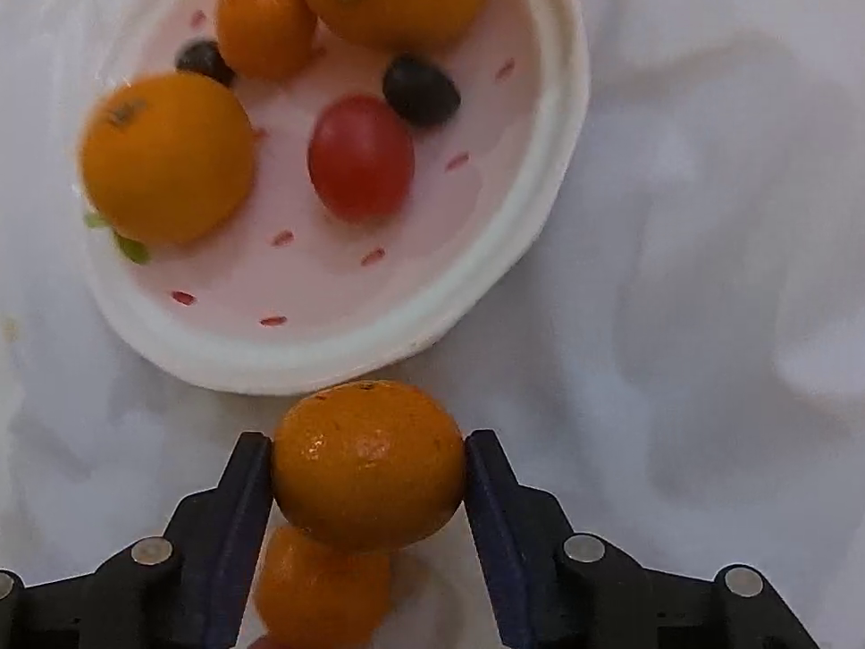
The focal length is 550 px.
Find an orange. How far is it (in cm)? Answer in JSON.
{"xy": [367, 460], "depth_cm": 10.4}
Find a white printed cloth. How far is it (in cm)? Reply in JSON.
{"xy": [799, 323], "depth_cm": 10.4}
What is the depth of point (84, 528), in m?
0.198
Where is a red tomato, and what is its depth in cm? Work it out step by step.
Location: (362, 149)
Edges: (349, 95), (371, 217)
Size in the image = √((371 - 349)² + (217 - 95)²) = 124 px
Actual size ≈ 3.7 cm
Distance from the camera = focal length × actual size / size in the image = 550 × 3.7 / 124 = 16.4 cm
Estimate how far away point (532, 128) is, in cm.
14.1
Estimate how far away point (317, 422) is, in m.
0.111
